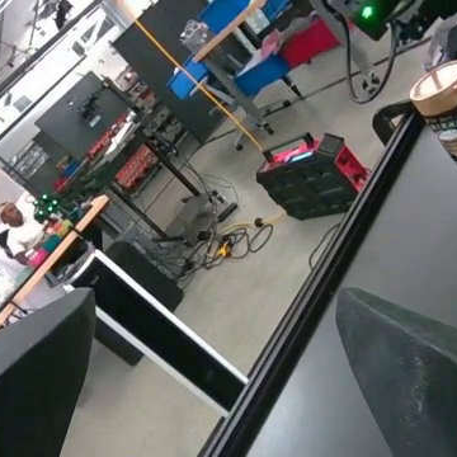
Before approaching the lid at <448, 75>, how far must I move horizontally and vertically to be lined up? No need to be exact. 10 inches right / 3 inches up
Need the left-right offset of the tan-topped jar at <451, 100> wrt the fingertips. No need to be exact. 10 inches right
If the hand keeps moving straight where it points, how far until the fingertips are level with the lid at <448, 75>? No need to be exact. 14 inches
Find the depth of the tan-topped jar at <451, 100>. No need to be exact. 16 inches
